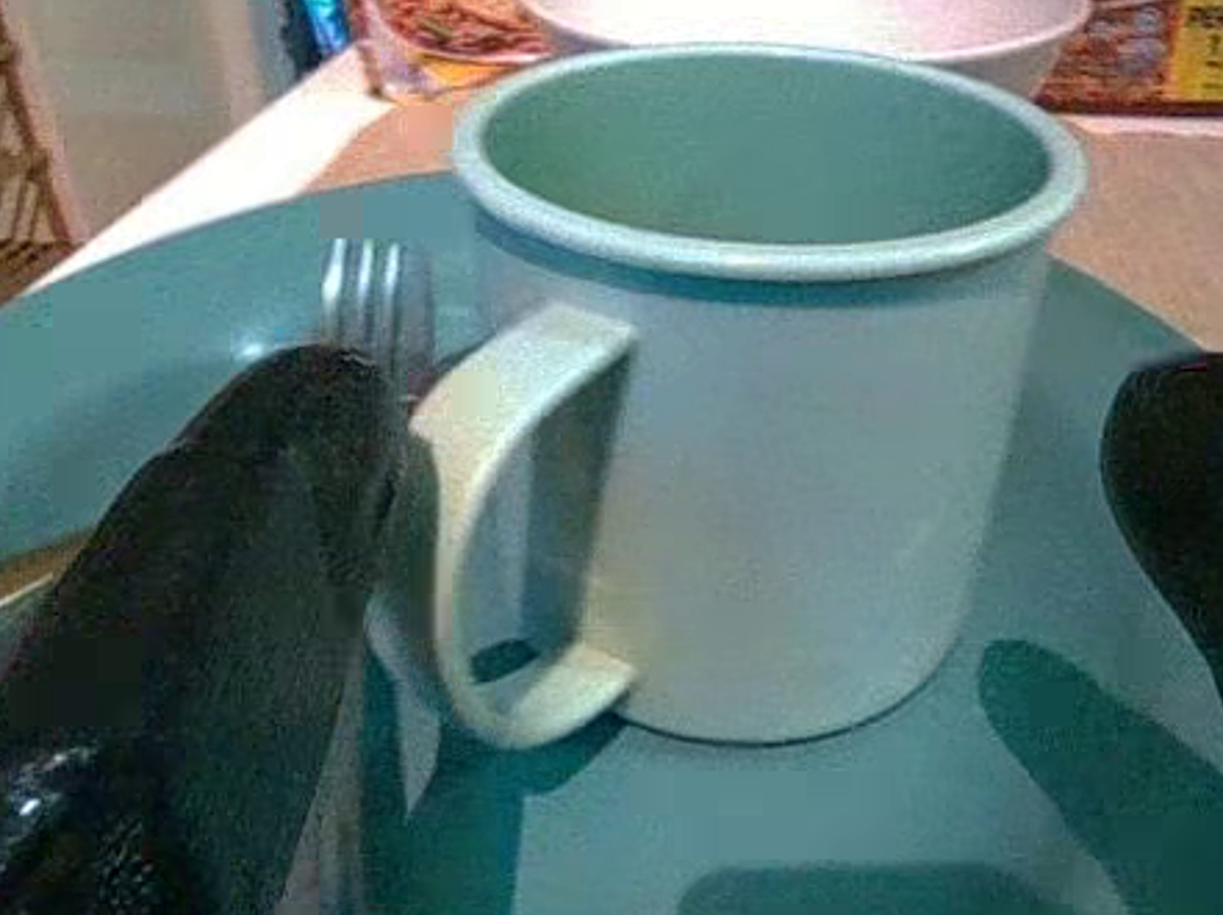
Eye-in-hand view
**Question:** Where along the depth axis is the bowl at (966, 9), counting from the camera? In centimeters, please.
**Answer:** 34.2 cm.

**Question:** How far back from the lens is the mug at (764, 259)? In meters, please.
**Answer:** About 0.116 m.

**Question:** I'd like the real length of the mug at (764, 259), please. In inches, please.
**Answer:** Maybe 4.1 in.

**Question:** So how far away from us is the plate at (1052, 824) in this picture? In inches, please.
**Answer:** Approximately 5.2 in.

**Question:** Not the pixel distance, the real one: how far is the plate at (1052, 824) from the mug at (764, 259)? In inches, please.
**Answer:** I get 3.0 in.

